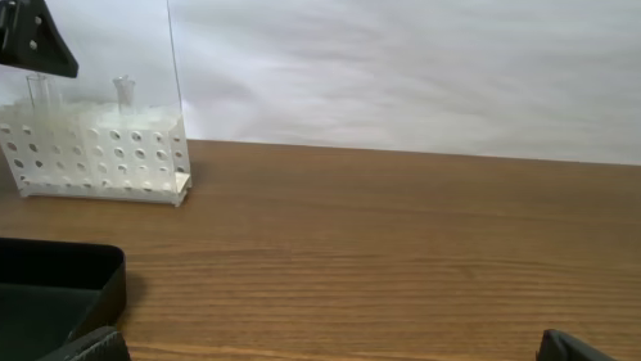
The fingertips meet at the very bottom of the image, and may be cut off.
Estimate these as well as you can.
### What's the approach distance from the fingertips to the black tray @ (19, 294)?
about 192 mm

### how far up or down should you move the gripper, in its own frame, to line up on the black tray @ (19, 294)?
down by 134 mm

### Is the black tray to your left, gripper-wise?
yep

